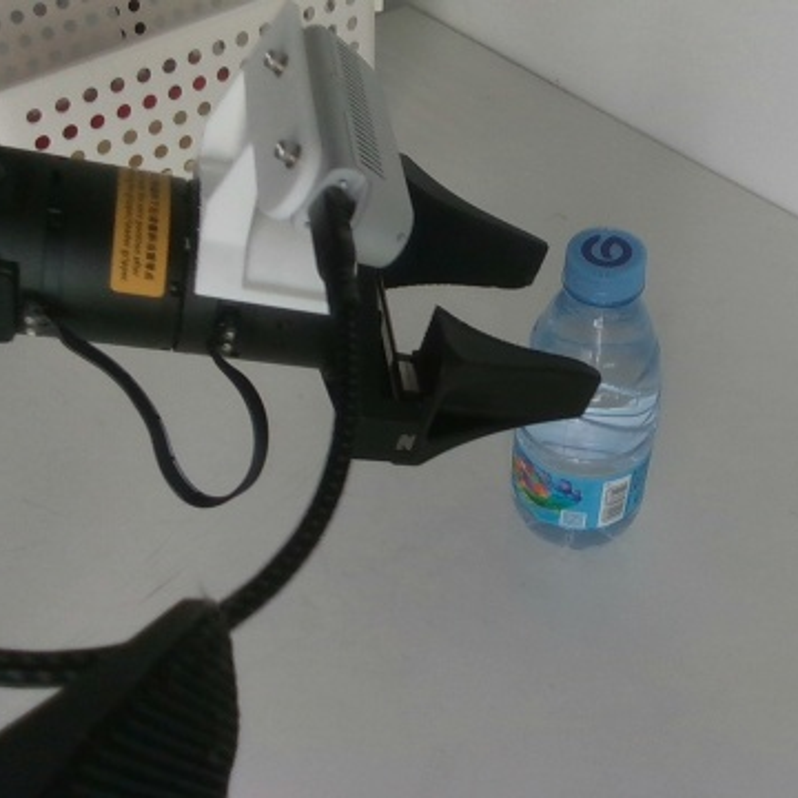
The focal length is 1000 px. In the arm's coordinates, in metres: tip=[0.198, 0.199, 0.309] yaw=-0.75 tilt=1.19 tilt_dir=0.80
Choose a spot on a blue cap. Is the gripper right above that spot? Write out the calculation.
Blue cap: pixel (604, 271)
Going straight down, the gripper lands: below the image
Error right in the image ≈ 0.040 m
Error up in the image ≈ 0.241 m
Image right, in the arm's axes = (cos(yaw), sin(yaw)) = (cos(-0.75), sin(-0.75)) = (0.732, -0.682)
Image up, in the arm's axes = (-sin(yaw), cos(yaw)) = (0.682, 0.732)
Move = error right × image right + error up × image up = 0.040 × (0.732, -0.682) + 0.241 × (0.682, 0.732) = (0.194, 0.149) m
Target = tip + move = (0.198, 0.199) + (0.194, 0.149) = (0.392, 0.348) m
Distance to move = √(0.194² + 0.149²) = 0.245 m
Lined up (within 0.02 m)? 0.245 ≥ 0.02, so no
